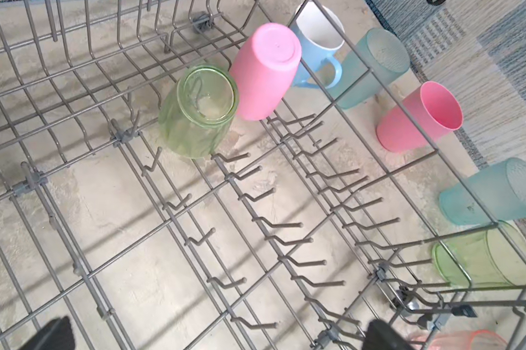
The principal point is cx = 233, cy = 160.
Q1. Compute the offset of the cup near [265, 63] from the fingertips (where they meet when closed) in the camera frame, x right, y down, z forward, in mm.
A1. 52, -142, 248

